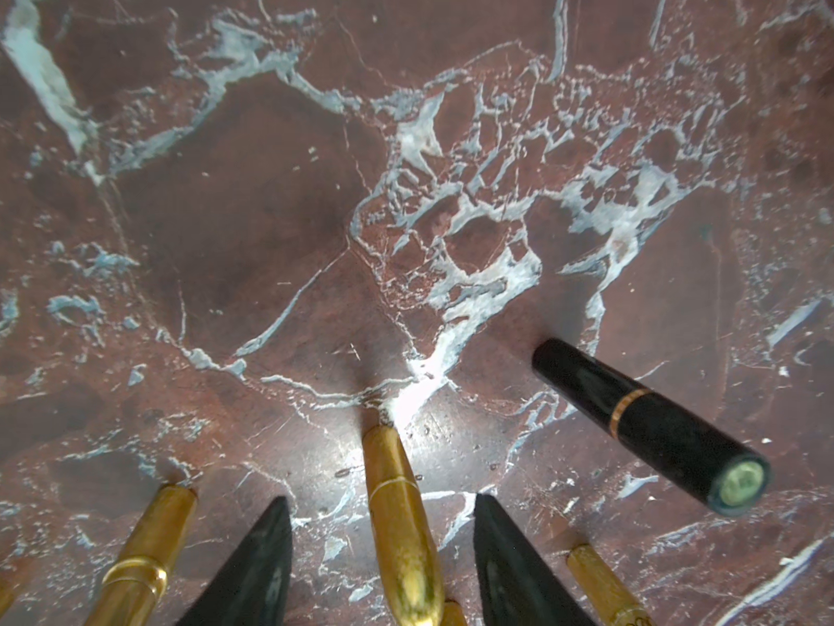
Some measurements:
Query: What's the spacing between the jaw tips and the upright gold metal lipstick tube?
Result: 1.8 centimeters.
